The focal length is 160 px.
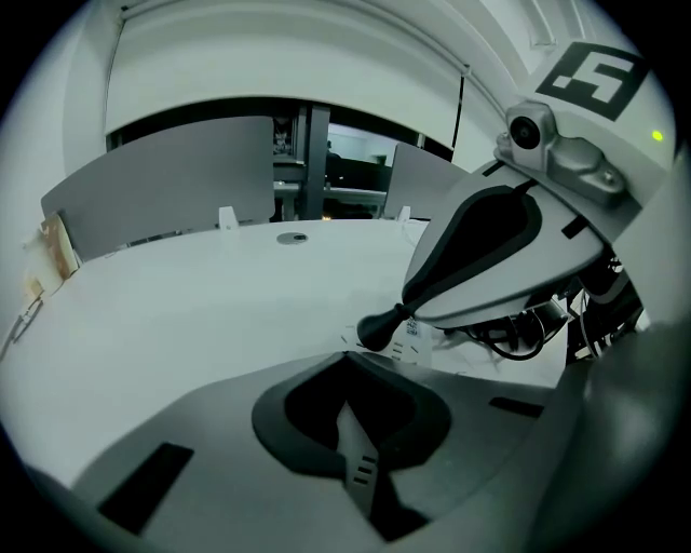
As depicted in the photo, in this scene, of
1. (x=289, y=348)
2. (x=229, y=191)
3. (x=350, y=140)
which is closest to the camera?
(x=289, y=348)

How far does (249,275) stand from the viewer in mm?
219

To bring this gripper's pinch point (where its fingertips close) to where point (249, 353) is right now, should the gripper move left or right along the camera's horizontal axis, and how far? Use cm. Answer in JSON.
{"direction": "left", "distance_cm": 9.3}

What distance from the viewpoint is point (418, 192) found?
514mm

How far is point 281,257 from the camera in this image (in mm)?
270

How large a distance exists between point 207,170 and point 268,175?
0.139m

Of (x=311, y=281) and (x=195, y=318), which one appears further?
(x=311, y=281)

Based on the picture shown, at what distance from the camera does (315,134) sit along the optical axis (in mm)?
534

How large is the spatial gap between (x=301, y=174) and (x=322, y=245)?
1.684 feet

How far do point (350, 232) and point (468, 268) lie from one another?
1.158ft

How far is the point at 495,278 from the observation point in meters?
0.059

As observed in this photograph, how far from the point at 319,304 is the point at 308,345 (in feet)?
0.188

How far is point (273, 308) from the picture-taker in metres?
0.177

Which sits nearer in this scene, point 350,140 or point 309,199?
point 309,199

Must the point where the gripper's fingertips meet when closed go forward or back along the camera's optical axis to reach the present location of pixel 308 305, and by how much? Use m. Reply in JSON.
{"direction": "forward", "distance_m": 0.079}

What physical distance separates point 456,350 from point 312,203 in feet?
2.422

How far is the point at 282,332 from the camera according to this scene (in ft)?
0.504

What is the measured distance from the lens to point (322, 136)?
548 millimetres

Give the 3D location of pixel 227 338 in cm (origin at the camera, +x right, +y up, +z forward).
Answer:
(-11.4, -6.2, 13.4)

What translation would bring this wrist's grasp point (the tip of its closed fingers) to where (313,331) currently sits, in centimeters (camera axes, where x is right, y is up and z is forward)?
(-3.9, -0.3, 5.0)

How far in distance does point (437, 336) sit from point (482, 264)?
0.134 m

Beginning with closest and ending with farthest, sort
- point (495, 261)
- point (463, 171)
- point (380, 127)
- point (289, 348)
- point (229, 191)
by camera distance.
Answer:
1. point (495, 261)
2. point (289, 348)
3. point (229, 191)
4. point (463, 171)
5. point (380, 127)

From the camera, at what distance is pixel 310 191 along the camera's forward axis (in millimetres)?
665

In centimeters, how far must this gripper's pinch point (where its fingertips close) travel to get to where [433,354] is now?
9.8

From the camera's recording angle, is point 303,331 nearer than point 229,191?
Yes

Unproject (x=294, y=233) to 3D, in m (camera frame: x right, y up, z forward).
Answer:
(-0.114, 0.097, 0.361)

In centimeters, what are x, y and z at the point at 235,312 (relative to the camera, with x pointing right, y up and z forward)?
(-12.2, -4.2, 16.2)
